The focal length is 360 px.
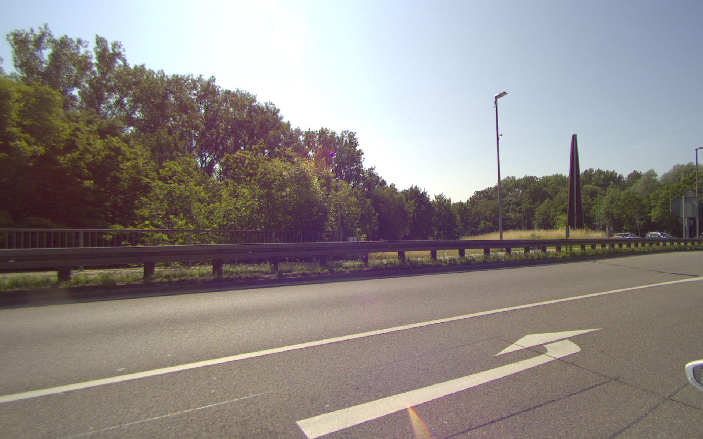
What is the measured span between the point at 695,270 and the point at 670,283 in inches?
189

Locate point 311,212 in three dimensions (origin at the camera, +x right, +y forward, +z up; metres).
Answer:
(-1.52, 12.90, 0.35)

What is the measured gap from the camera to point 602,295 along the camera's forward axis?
7935 mm

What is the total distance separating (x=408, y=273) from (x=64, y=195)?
1325cm

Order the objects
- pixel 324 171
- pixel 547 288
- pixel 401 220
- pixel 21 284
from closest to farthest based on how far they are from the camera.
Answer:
pixel 21 284, pixel 547 288, pixel 324 171, pixel 401 220

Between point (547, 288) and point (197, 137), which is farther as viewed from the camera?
point (197, 137)

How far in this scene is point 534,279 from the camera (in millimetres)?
9714

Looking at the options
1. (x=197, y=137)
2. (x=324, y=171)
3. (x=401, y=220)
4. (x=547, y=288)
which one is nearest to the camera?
(x=547, y=288)

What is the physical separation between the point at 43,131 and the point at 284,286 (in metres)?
12.1

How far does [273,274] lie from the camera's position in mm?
8202

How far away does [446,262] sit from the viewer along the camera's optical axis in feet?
36.3

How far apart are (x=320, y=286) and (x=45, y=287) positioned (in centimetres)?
481

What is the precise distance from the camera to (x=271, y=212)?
40.5ft

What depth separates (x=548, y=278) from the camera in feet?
32.6

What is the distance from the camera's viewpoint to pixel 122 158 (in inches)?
611

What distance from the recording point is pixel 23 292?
5.79 meters

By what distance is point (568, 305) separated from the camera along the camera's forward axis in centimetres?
684

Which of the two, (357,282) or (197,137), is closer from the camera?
(357,282)

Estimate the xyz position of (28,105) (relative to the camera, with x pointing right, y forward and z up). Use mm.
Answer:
(-11621, 12857, 4016)

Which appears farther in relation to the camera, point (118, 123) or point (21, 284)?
point (118, 123)

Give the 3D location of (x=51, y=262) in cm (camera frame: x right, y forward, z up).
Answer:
(-532, 634, -67)

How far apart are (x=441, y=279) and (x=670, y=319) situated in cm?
439

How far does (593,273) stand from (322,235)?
28.9ft
